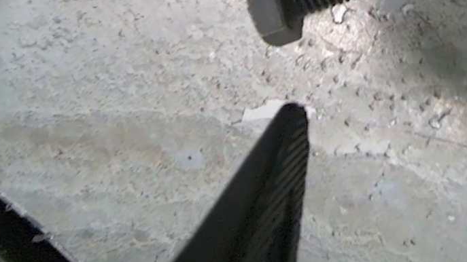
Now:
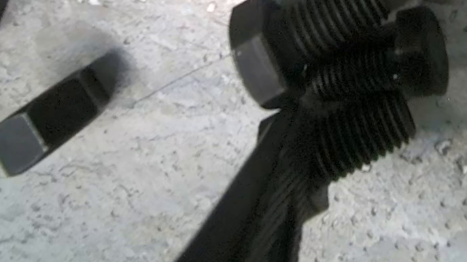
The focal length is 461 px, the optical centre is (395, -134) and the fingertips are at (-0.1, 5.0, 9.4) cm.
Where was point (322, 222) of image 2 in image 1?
[296, 63]
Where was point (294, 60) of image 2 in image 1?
out of view
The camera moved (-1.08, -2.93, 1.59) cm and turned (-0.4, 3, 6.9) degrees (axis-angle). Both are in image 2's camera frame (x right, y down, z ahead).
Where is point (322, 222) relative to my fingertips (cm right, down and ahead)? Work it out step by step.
Same point in image 1: (296, 63)
Lens distortion: small
Corrected for the turn = (296, 63) rotated by (0.4, -3, -6.9) degrees = (295, 73)
Shift in y = 73 - 222 = -149 px
Pixels from centre = 73 - (-134) = 207 px
Depth = (focal length × move down - pixels from centre × move ahead) / shift = (461 × (-2.93) - 207 × 1.59) / (-149) = (-1350.73 - 329.13) / (-149) = -1679.86 / (-149) = 11.3 cm
Right of the camera ≈ -1.8 cm
Down from the camera ≈ 8.2 cm
From the fingertips = (right, down, depth) - fingertips = (-1.8, 8.2, 11.3) - (-0.1, 5.0, 9.4) = (-1.7, 3.2, 1.9) cm
Between the fingers? no
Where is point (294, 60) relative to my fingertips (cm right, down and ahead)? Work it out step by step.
Same point in image 1: out of view, so can't triangulate
Estimated depth ≈ 10.1 cm
Right of the camera ≈ -2.2 cm
Down from the camera ≈ 4.0 cm
From the fingertips = (right, down, depth) - fingertips = (-2.2, 4.0, 10.1) - (-0.1, 5.0, 9.4) = (-2.1, -1.0, 0.7) cm
Between the fingers? maybe
